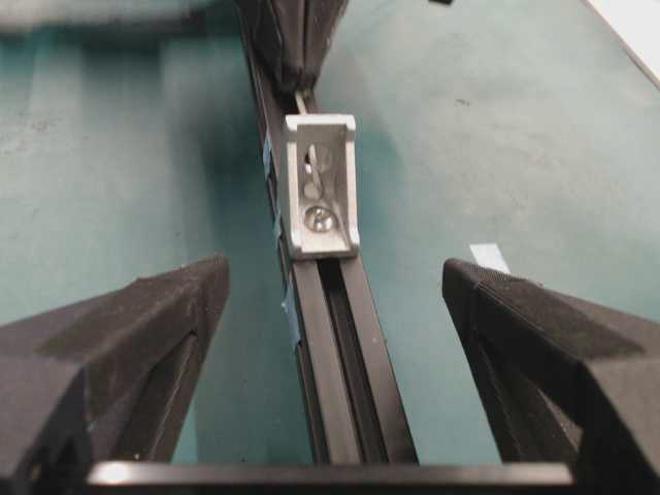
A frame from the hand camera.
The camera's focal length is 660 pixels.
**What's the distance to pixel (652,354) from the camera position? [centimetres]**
Around 9.2 cm

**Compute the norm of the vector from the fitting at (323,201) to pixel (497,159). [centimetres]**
Around 11.8 cm

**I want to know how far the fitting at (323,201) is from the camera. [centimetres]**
Around 18.7 cm

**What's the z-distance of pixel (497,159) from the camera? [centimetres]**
Around 27.5 cm

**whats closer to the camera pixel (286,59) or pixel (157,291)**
Pixel (157,291)

